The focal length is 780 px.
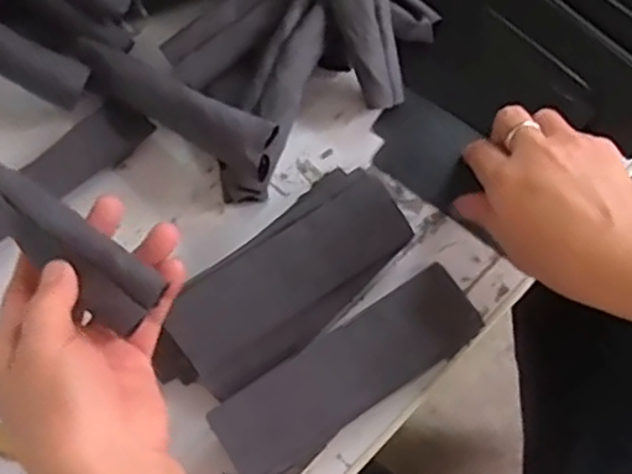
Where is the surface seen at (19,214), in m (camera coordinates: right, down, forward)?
(-0.152, -0.011, 0.418)

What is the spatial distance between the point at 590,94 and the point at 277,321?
0.791 ft

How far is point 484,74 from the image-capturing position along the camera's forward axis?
0.499 meters

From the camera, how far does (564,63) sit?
48.3 centimetres

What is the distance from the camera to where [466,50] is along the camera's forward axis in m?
0.501

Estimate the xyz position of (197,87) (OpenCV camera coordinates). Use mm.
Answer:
(-73, -93, 491)

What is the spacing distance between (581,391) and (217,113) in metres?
0.346

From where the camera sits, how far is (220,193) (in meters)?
0.505

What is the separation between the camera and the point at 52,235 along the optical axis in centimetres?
41.1

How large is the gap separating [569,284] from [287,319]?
0.166 metres

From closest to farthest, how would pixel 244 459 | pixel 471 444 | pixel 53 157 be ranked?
pixel 244 459, pixel 53 157, pixel 471 444

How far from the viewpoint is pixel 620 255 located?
384 mm

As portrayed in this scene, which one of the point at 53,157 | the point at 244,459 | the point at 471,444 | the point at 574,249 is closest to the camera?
the point at 574,249

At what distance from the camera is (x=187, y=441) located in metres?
0.456

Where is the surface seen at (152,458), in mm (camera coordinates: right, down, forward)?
(-74, 101, 363)

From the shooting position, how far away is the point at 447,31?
502 mm

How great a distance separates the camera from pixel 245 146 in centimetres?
45.2

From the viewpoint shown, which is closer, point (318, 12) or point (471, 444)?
point (318, 12)

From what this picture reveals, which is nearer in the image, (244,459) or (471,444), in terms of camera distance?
(244,459)

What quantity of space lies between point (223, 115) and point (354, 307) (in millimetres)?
138

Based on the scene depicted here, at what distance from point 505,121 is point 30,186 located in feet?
0.865

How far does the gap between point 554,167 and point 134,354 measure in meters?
0.241

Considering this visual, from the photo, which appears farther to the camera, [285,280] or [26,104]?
[26,104]
